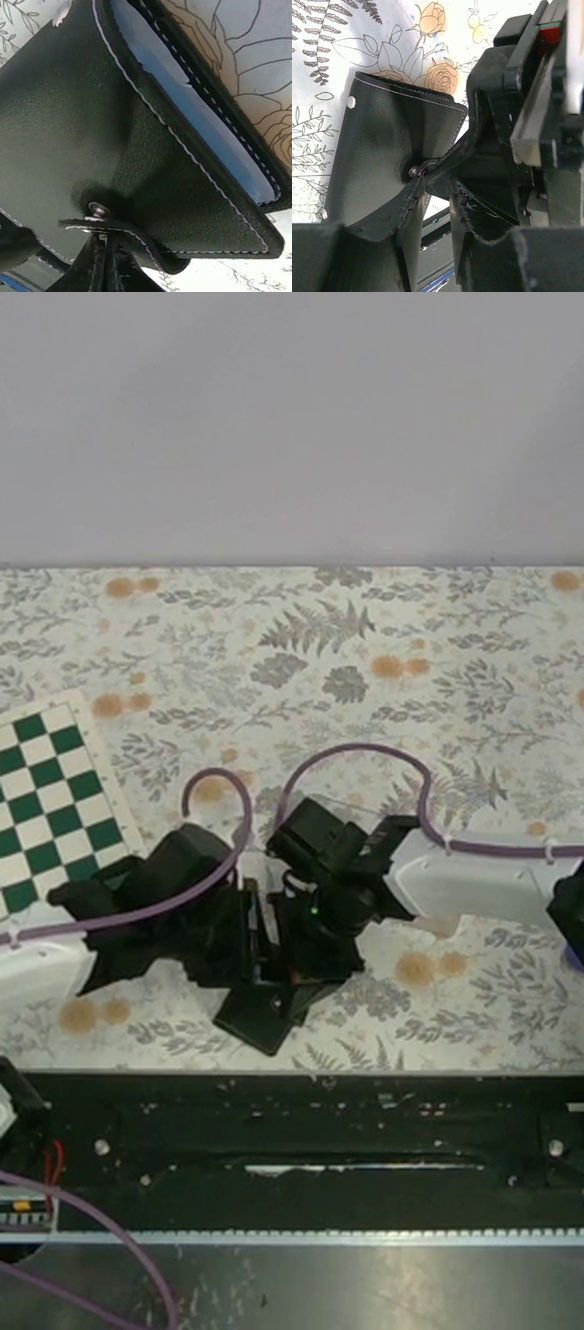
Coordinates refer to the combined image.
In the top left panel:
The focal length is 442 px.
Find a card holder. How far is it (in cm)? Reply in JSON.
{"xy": [81, 129], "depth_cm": 11.5}
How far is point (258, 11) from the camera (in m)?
0.087
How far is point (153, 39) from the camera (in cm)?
9.6
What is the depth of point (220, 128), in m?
0.104
